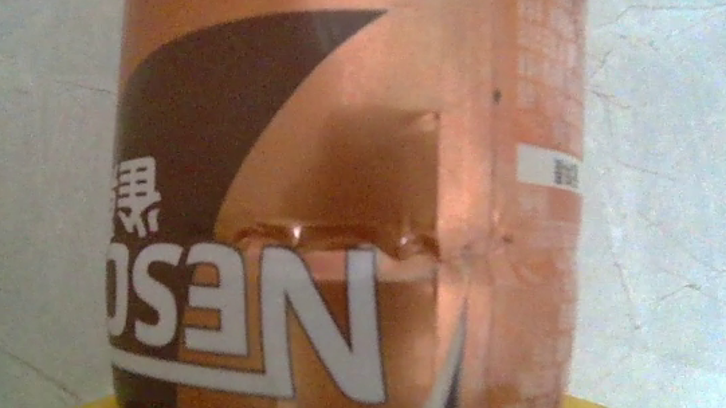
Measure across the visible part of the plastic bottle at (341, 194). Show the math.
True size ≈ 5.9 cm
Edges: (113, 187), (580, 203)
Size in pixels = √((580 - 113)² + (203 - 187)²) = 467 px
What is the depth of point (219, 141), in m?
0.057
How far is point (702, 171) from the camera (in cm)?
10.7
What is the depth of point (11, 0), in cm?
11.2
